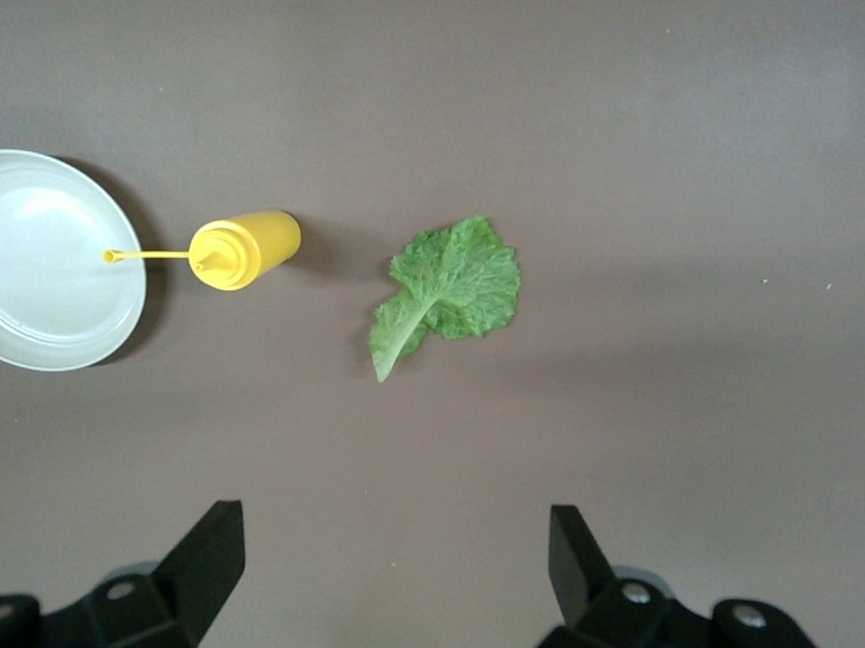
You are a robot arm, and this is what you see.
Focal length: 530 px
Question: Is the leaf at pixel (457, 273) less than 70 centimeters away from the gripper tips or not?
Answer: Yes.

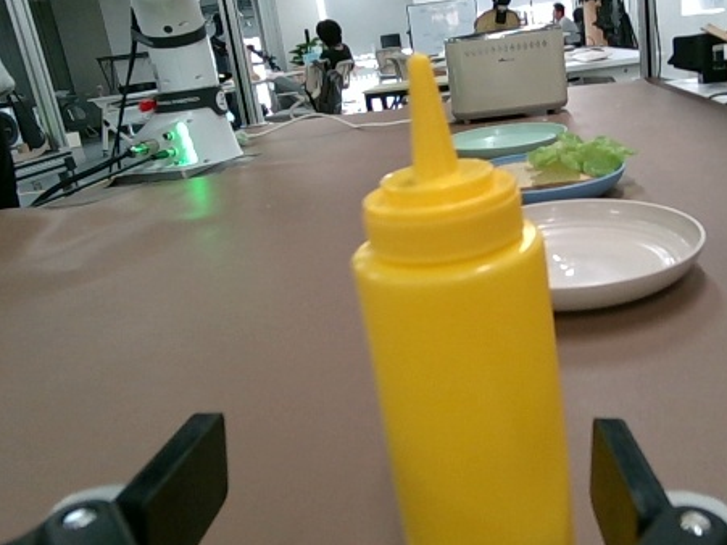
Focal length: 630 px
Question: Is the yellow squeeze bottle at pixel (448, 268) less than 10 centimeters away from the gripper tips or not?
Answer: Yes.

